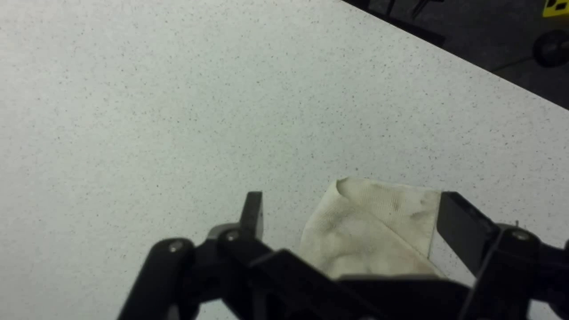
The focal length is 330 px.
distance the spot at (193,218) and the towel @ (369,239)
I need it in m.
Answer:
0.203 m
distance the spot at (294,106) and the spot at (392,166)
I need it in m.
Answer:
0.123 m
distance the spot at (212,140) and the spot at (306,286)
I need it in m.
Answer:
0.305 m
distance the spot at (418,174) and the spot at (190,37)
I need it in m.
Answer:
0.291 m
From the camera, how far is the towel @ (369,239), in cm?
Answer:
Close to 34.4 cm.
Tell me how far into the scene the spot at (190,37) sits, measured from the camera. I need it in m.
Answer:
Depth: 0.368 m.
